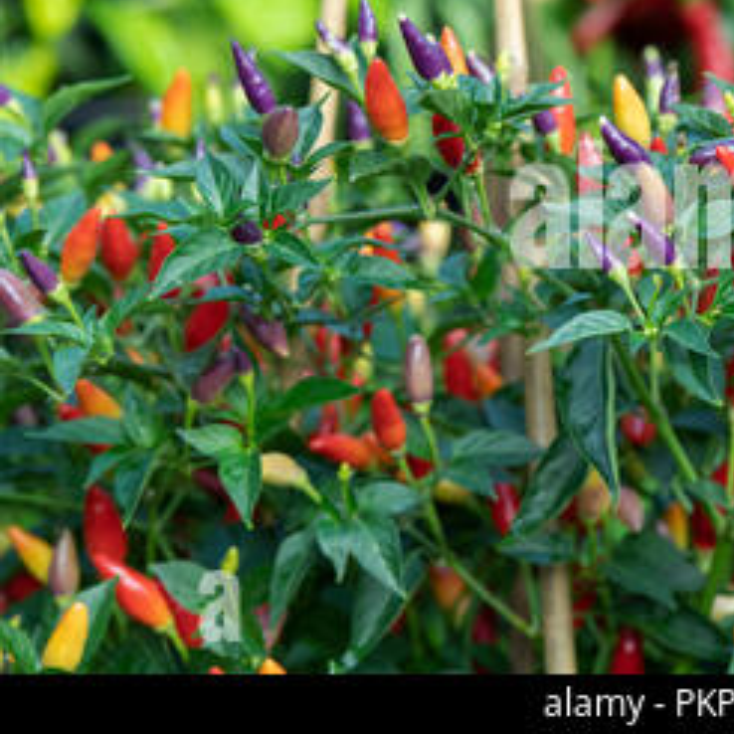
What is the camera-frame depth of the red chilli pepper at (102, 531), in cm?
90.2
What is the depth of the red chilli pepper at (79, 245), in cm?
88.9
